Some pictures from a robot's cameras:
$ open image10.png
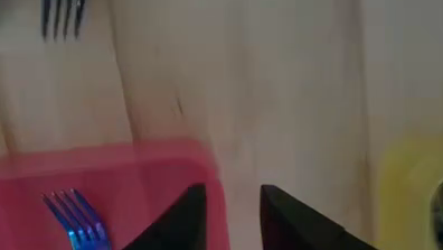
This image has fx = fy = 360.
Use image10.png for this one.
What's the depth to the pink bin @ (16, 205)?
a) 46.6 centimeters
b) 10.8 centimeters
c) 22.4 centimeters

c

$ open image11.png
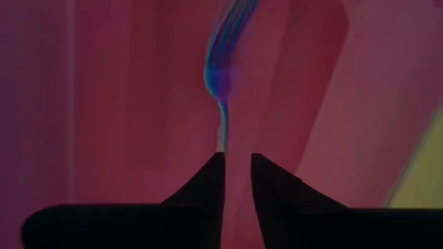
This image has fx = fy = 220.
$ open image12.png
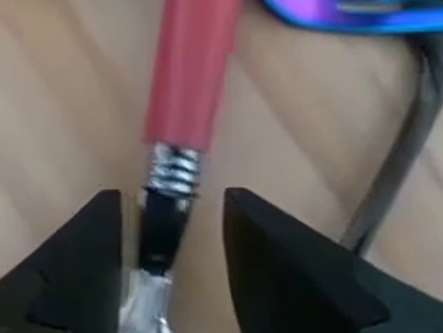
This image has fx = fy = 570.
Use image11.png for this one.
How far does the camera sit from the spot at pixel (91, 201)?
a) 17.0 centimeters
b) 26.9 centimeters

a

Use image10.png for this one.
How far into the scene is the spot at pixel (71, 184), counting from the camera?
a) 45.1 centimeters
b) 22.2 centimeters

b

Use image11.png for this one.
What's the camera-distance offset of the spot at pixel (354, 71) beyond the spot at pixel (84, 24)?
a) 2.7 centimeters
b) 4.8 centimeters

a

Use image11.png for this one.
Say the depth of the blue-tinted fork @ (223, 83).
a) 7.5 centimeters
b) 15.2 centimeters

b

